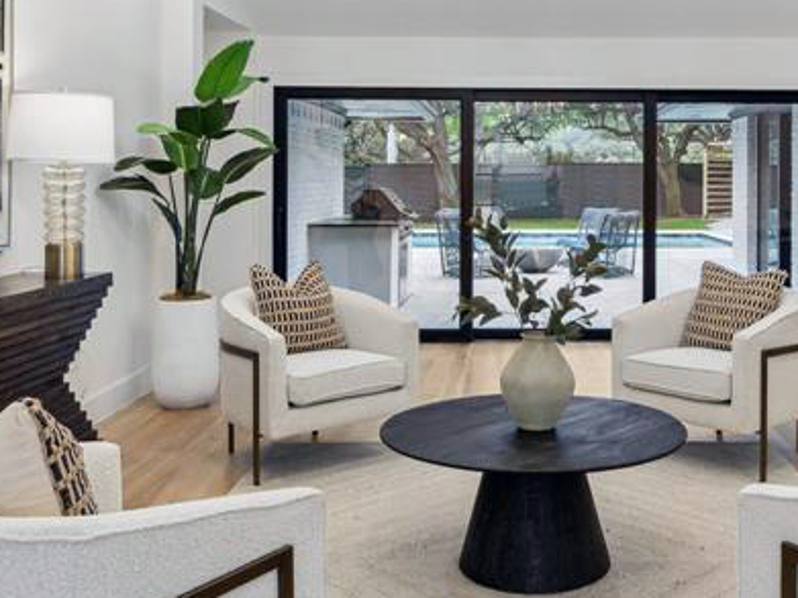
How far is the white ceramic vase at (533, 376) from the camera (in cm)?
316.0
